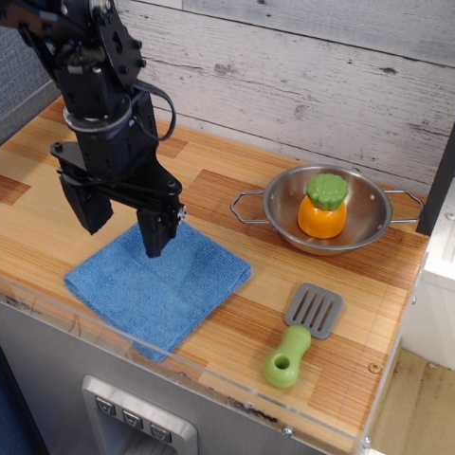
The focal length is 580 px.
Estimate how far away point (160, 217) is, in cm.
36.5
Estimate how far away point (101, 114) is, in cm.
32.6
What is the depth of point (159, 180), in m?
0.35
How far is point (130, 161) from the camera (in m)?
0.36
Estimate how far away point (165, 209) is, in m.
0.36
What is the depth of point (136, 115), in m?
0.35
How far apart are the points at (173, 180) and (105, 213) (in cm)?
9.3
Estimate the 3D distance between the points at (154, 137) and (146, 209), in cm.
5.0
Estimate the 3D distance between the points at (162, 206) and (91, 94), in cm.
8.4
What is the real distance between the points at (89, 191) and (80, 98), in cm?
9.4
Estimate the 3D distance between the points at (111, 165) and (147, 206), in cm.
3.4
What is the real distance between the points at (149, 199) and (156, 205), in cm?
0.7
